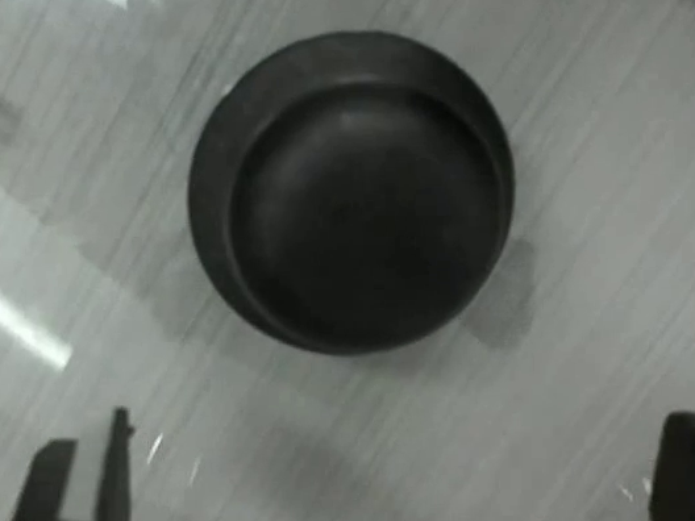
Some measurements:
the surface at 284,355 ↔ the lid at 627,253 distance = 7.8 centimeters
the surface at 3,48 / the surface at 244,283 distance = 8.2 centimeters
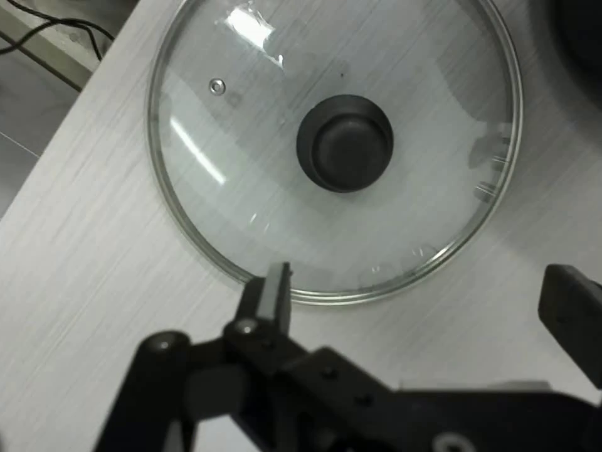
the surface at 380,322 ↔ the lid at 345,220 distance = 9.2 centimeters
the surface at 276,27 / the surface at 314,317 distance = 21.0 centimeters
